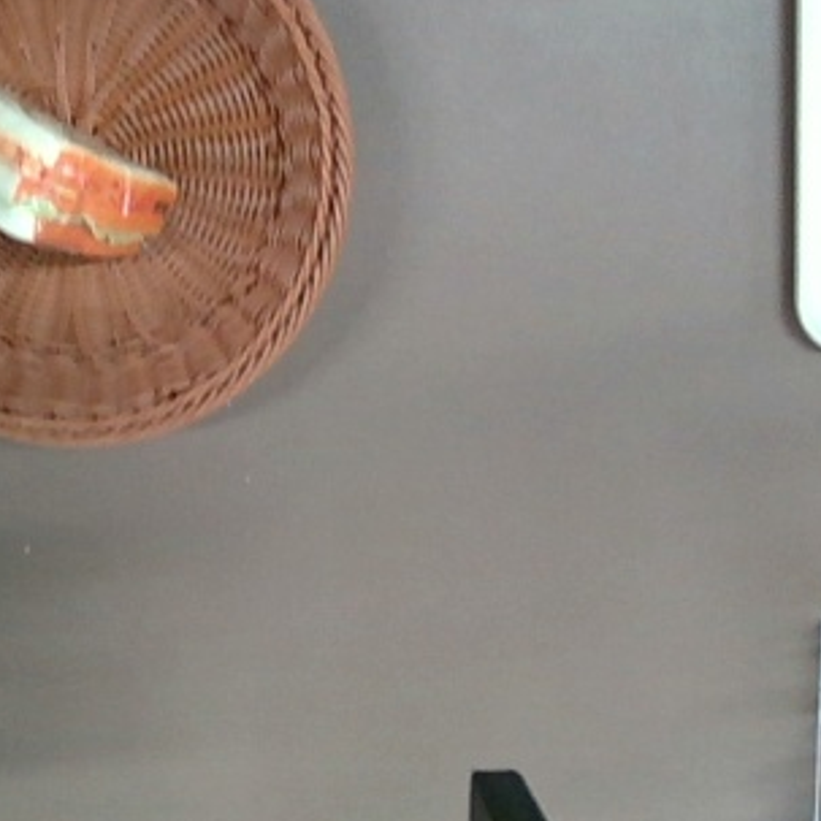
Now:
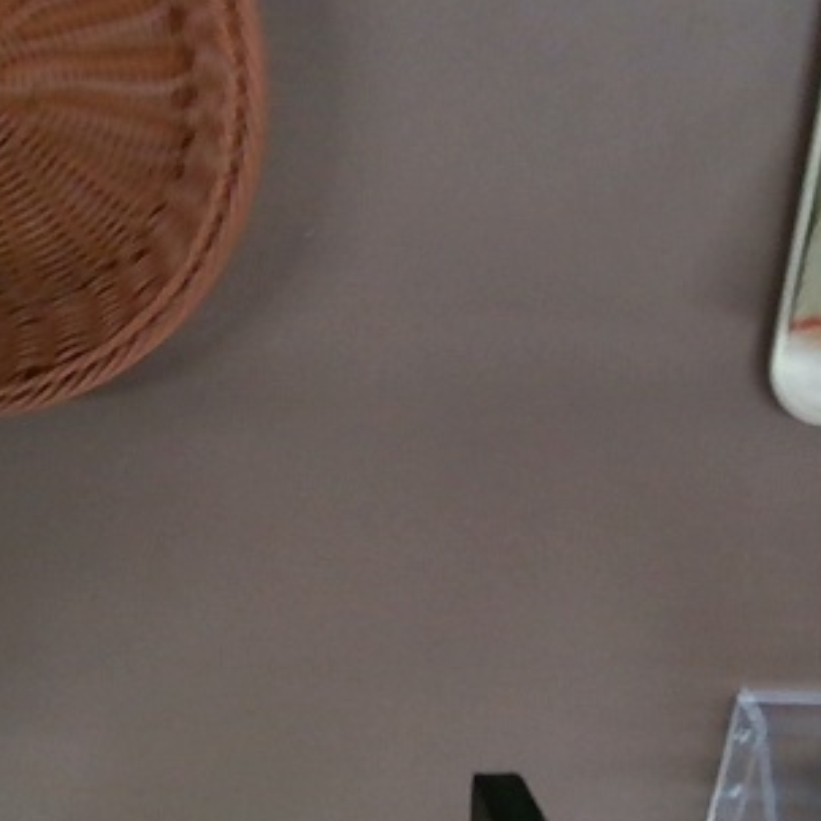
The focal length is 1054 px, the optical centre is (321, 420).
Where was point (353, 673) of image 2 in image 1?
[474, 650]
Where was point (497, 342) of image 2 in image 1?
[561, 324]
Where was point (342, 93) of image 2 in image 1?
[404, 130]
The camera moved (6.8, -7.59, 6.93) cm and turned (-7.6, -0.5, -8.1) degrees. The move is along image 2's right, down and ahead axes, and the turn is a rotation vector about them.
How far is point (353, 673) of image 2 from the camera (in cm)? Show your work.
In image 1: (474, 650)
Lens distortion: small
With the camera's turn undone = (474, 650) rotated by (7.6, 0.5, 8.1) degrees = (457, 527)
Disparity in y = 527 − 673 = -146 px
Pixels from centre = 527 − 420 = 107 px
Depth = (focal length × move down − pixels from centre × move ahead) ÷ disparity = (1054 × (-7.59) − 107 × 6.93) ÷ (-146) = (-7999.86 − 741.51) ÷ (-146) = -8741.37 ÷ (-146) = 59.9 cm
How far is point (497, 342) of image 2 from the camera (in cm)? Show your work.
In image 1: (561, 324)
Lens distortion: small
With the camera's turn undone = (561, 324) rotated by (7.6, 0.5, 8.1) degrees = (597, 217)
Disparity in y = 217 − 342 = -125 px
Pixels from centre = 217 − 420 = -203 px
Depth = (focal length × move down − pixels from centre × move ahead) ÷ disparity = (1054 × (-7.59) − (-203) × 6.93) ÷ (-125) = (-7999.86 − (-1406.79)) ÷ (-125) = -6593.07 ÷ (-125) = 52.7 cm
